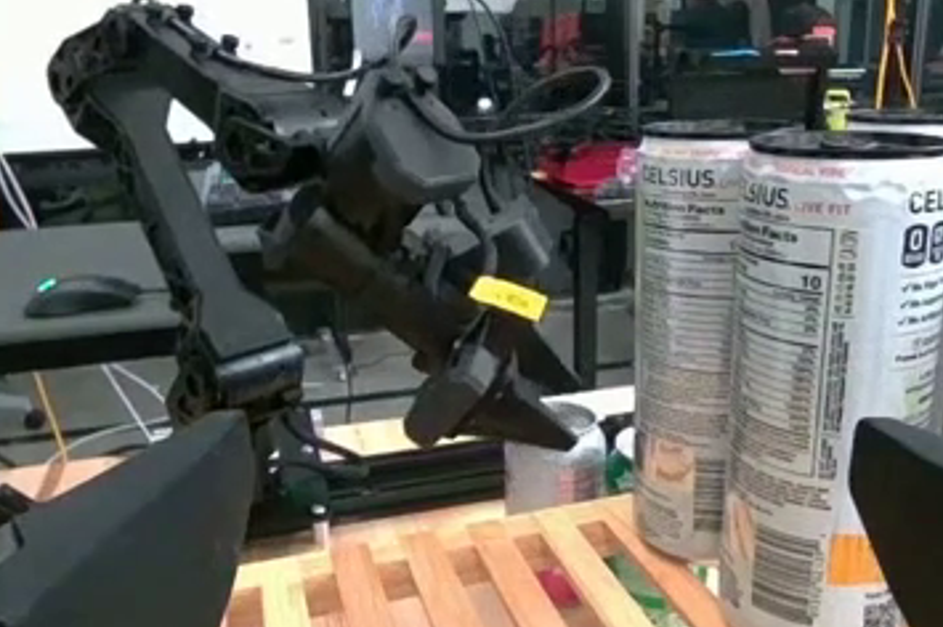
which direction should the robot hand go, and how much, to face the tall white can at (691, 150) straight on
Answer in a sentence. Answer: That's 5.4 centimeters right and 0.3 centimeters up.
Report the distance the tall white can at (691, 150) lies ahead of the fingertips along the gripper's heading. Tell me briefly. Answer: Estimated 18.2 centimeters.
